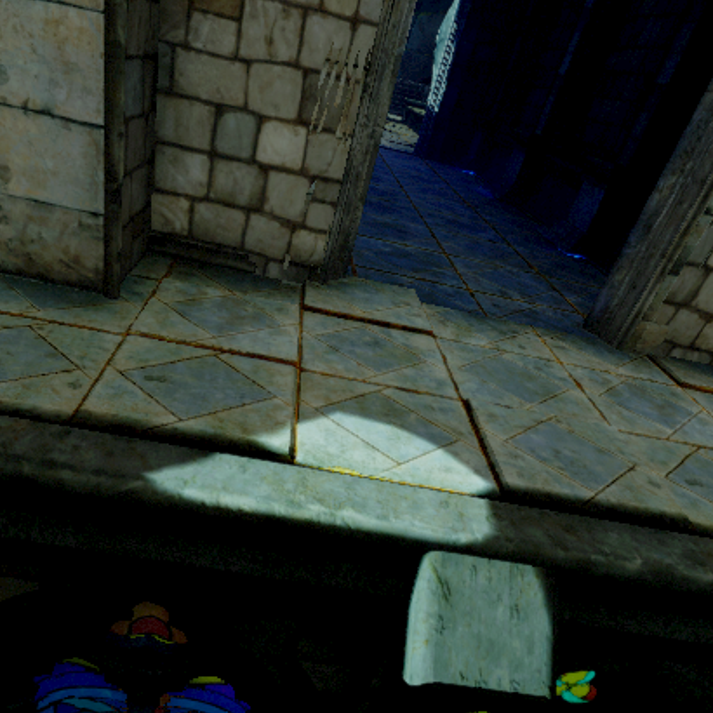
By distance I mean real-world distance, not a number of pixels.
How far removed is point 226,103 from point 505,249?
4.71 meters

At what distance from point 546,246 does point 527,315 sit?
368 cm

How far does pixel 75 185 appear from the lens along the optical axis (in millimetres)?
3418

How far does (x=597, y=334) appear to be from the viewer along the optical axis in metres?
5.53

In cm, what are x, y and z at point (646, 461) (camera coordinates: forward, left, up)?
(358, -178, -68)

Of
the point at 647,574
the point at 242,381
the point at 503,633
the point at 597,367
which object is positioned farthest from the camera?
the point at 597,367

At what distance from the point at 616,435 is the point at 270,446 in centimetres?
233

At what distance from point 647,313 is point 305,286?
3036 millimetres

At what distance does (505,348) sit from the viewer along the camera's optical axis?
4.72m

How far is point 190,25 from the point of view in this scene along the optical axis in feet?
13.3

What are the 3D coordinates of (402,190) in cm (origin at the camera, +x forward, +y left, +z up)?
(1020, -73, 276)

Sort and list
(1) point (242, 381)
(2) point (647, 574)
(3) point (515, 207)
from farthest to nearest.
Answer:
(3) point (515, 207), (1) point (242, 381), (2) point (647, 574)

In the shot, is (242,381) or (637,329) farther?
(637,329)

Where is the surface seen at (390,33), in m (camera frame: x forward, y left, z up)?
(4.30, -0.21, 2.21)

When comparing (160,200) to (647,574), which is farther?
(160,200)

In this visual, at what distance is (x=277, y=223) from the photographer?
465cm

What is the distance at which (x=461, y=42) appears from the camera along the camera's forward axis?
1420cm

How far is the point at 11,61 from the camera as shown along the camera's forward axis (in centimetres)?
313

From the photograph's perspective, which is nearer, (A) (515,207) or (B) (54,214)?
(B) (54,214)

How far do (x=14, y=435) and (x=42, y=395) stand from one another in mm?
327

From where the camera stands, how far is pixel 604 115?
34.0ft

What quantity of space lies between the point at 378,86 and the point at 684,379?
3.43 m

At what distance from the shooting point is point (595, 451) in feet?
11.3
